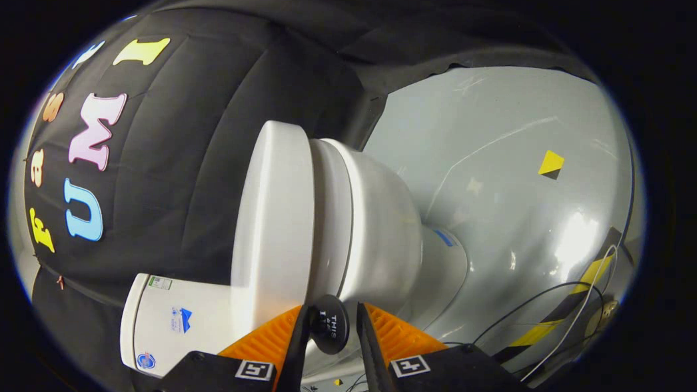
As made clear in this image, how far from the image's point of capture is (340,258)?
146mm

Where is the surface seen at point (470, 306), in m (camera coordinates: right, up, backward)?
(0.226, -0.215, -0.298)

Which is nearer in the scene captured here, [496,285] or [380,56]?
[496,285]

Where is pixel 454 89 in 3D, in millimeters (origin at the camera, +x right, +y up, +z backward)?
(303, 354, -497)

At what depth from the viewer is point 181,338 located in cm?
25.3

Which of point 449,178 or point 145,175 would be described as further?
point 145,175

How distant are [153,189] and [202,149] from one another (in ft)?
0.88

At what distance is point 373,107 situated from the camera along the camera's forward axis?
3.025 feet

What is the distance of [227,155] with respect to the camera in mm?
706

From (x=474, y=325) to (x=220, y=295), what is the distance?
0.54 m

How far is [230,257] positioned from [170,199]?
1.317ft

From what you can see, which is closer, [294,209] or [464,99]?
[294,209]

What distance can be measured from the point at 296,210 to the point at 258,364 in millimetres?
107

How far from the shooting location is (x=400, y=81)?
2.483ft

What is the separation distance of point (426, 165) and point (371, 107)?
0.55 m

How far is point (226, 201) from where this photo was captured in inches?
29.80

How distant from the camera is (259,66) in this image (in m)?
0.64

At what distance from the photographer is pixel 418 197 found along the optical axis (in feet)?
1.74

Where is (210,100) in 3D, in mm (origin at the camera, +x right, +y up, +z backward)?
(-480, 415, -601)

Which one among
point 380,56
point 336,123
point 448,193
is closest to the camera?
point 448,193

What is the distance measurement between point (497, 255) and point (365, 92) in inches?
35.86

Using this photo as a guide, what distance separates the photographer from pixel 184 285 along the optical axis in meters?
0.38

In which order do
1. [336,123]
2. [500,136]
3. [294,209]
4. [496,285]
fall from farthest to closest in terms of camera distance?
1. [336,123]
2. [500,136]
3. [496,285]
4. [294,209]
